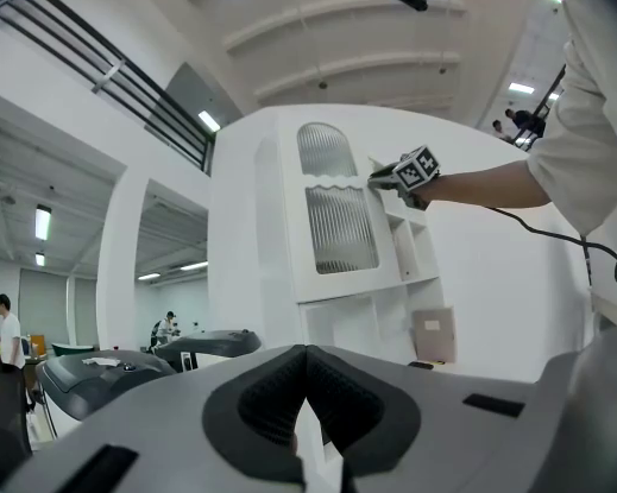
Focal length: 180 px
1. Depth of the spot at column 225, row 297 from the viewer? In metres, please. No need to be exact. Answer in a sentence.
In this image, the depth of the spot at column 225, row 297 is roughly 1.54 m.
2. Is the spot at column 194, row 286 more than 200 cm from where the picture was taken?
yes
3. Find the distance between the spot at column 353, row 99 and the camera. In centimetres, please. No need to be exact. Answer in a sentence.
The camera sees the spot at column 353, row 99 at a depth of 429 cm.
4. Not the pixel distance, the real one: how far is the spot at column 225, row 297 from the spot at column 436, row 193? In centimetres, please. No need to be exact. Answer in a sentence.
The spot at column 436, row 193 lies at a distance from the spot at column 225, row 297 of about 171 cm.
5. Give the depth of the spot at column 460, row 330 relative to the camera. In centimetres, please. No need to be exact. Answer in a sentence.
The camera sees the spot at column 460, row 330 at a depth of 86 cm.
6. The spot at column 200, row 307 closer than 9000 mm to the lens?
yes
